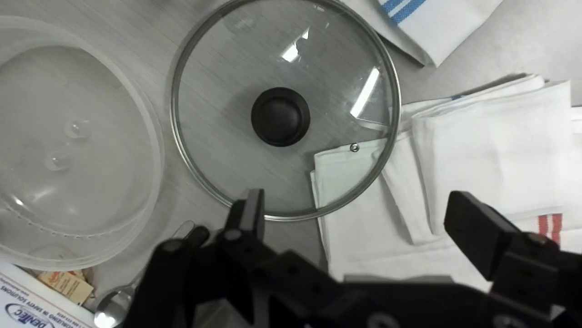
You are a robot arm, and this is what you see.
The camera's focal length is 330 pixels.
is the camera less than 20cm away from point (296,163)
no
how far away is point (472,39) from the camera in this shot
~34.0cm
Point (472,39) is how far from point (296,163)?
~22.2cm
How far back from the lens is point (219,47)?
~35.4cm
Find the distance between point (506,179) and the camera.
~35.8cm
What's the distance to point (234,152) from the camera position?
~38.3cm
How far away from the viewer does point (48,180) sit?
~40.3cm
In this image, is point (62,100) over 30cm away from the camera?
yes
